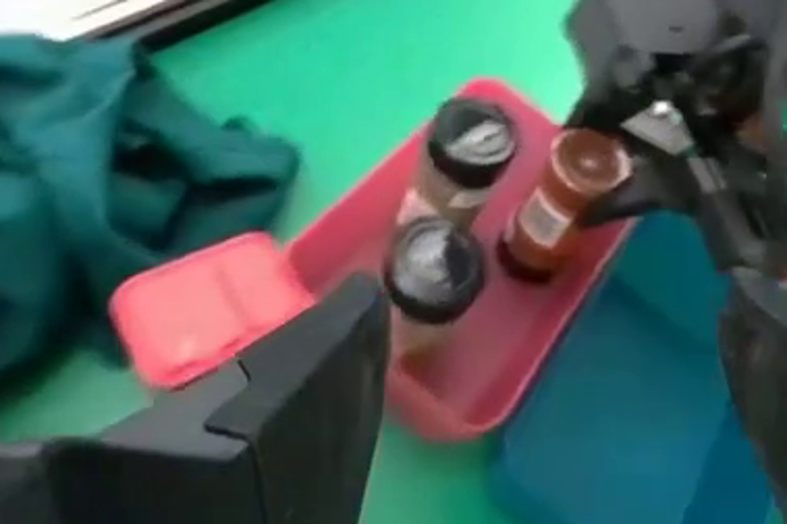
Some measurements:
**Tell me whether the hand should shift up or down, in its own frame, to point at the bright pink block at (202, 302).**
Down.

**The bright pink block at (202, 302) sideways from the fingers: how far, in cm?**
12.5 centimetres to the left.

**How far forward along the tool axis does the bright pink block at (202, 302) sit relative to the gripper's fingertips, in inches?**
5.5 inches.

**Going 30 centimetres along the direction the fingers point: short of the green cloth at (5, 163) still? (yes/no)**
No.

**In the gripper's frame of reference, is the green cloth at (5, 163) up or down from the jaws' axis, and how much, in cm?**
3.6 centimetres down.

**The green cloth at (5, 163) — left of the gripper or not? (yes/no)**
Yes.

